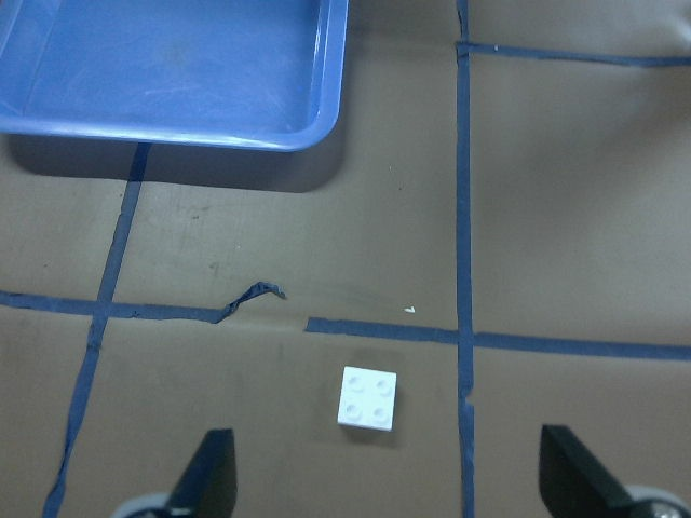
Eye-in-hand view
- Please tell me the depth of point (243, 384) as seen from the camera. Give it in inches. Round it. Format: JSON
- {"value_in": 12}
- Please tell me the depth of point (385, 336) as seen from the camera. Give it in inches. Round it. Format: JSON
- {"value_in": 13}
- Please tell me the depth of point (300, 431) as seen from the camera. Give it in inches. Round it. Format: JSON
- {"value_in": 12}
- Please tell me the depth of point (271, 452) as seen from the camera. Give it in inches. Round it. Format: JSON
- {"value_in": 12}
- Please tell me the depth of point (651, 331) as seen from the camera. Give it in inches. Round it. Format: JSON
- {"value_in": 13}
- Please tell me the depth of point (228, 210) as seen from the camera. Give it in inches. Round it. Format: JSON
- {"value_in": 14}
